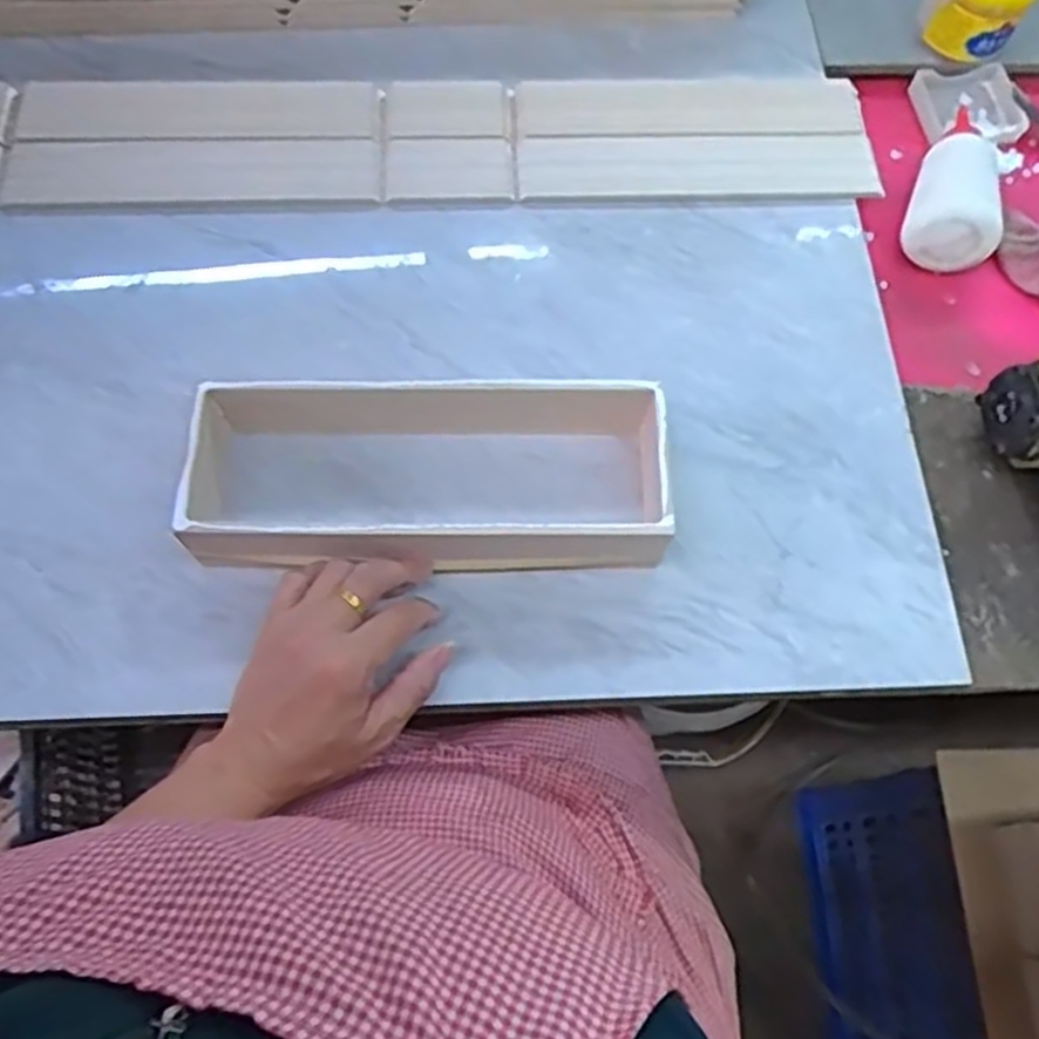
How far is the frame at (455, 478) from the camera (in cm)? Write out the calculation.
Opposite edges: (180, 475), (669, 475)
Actual size ≈ 29.9 cm
Size in pixels = 669 - 180 = 489 px
Focal length ≈ 870 px
Depth = focal length × actual size / size in pixels = 870 × 29.9 / 489 = 53.2 cm
